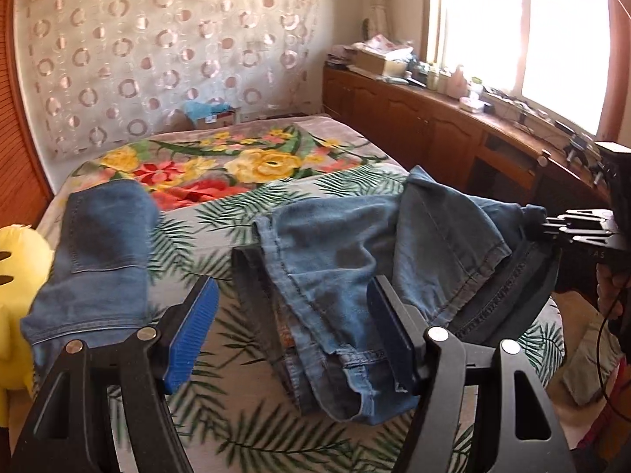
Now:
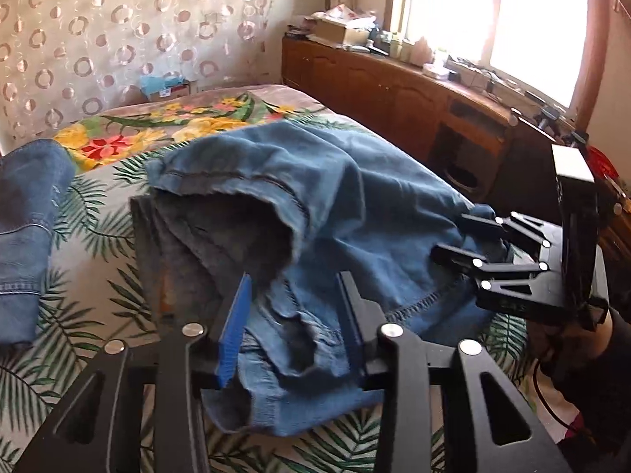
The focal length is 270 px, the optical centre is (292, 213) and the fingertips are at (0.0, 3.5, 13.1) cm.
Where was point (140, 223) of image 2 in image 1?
[241, 269]
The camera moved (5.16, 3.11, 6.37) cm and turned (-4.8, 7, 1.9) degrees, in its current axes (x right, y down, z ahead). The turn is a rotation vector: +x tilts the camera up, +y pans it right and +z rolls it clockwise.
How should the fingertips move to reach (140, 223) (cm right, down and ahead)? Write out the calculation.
Same point in image 1: (241, 269)
Lens distortion: too large to triangulate
Depth ≈ 20.9 cm
Right of the camera ≈ -13.2 cm
Down from the camera ≈ 0.9 cm
From the fingertips = (right, down, depth) - fingertips = (-13.2, 0.9, 20.9) - (0.0, 3.5, 13.1) = (-13.2, -2.6, 7.8) cm
Would the fingertips close on that exact spot? no
